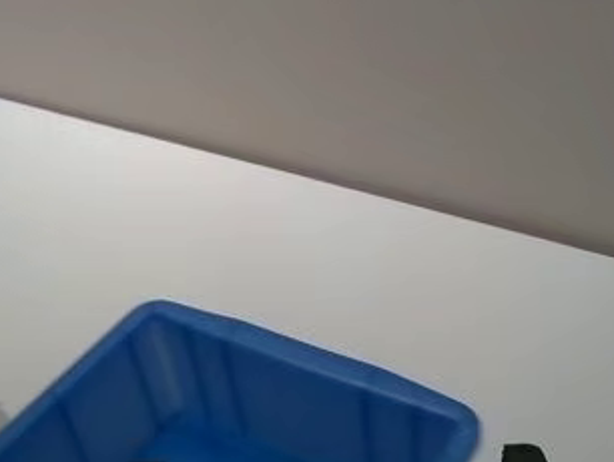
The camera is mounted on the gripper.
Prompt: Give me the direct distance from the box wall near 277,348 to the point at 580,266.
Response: Looks like 0.231 metres.

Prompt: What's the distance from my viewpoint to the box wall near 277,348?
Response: The box wall near 277,348 sits about 0.354 metres away.

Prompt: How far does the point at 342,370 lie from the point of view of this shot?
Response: Close to 0.340 metres.

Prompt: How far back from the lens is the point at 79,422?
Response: It's about 0.358 metres away.

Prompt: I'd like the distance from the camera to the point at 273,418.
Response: Somewhere near 0.379 metres.

